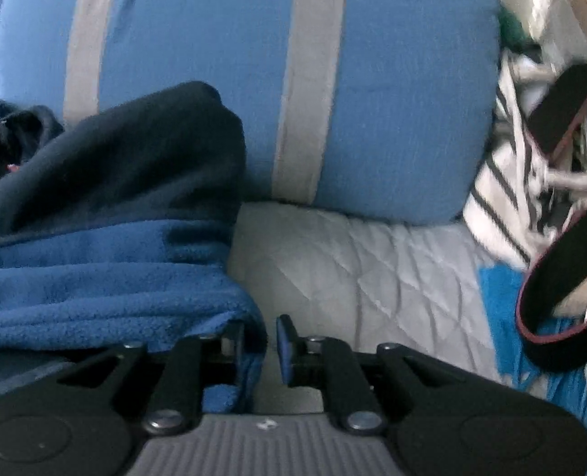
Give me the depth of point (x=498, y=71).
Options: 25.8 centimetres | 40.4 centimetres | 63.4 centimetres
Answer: 25.8 centimetres
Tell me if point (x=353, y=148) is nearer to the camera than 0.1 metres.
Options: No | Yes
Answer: No
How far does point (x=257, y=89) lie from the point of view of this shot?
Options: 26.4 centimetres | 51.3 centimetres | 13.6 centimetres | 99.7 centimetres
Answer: 26.4 centimetres
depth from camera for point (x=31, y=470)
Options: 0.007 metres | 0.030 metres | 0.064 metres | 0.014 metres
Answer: 0.030 metres
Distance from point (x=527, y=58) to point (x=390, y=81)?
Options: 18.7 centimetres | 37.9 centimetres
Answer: 18.7 centimetres
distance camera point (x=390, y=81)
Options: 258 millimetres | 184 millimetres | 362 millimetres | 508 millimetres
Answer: 258 millimetres
